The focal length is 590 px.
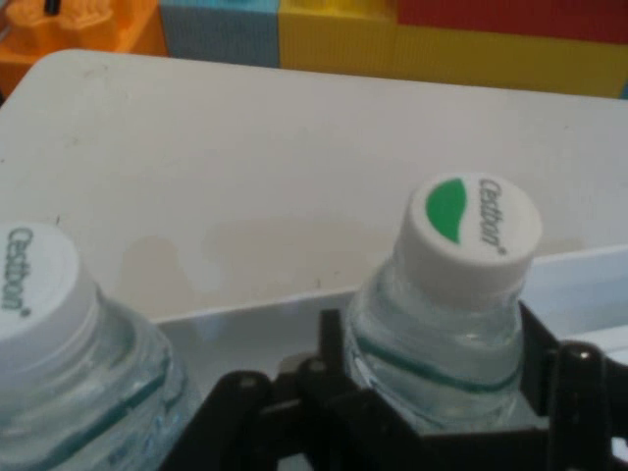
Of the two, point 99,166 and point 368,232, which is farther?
point 99,166

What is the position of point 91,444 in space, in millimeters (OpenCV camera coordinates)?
(-53, 50, 142)

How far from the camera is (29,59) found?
25.82 inches

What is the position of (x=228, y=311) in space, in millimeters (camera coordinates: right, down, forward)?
(-37, 33, 252)

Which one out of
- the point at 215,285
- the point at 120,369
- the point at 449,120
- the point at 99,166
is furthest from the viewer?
the point at 449,120

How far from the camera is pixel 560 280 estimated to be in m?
0.29

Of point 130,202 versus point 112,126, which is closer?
point 130,202

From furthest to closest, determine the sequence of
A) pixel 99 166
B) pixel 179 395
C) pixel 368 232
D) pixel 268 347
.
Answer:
pixel 99 166 → pixel 368 232 → pixel 268 347 → pixel 179 395

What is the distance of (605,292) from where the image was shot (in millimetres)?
304

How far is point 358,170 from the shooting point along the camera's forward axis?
16.71 inches

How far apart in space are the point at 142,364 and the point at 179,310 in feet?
0.64

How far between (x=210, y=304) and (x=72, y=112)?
21.4 cm

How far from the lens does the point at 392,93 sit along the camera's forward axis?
486mm

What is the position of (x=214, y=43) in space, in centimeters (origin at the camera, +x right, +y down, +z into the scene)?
(-13.0, -24.8, 77.4)

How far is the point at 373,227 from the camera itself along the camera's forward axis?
388 mm

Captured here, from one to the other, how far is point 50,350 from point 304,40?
696 millimetres

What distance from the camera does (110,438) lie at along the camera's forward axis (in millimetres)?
144

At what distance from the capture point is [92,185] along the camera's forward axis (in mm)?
404

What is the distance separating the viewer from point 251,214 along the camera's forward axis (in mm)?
392

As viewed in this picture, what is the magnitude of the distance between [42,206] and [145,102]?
0.403 ft

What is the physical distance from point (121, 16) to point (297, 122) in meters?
0.36

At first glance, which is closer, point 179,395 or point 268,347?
point 179,395

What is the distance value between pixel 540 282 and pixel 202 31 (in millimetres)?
608
